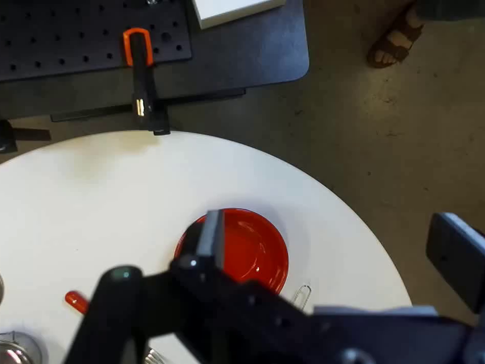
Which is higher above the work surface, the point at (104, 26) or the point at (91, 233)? point at (104, 26)
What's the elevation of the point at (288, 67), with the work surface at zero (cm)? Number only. 12
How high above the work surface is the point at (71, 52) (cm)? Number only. 12
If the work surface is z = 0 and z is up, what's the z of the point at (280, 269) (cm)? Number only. 6
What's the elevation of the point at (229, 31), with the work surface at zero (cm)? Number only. 12
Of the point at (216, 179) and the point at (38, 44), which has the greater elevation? point at (38, 44)
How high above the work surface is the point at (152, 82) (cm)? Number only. 13
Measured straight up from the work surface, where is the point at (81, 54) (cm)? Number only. 12
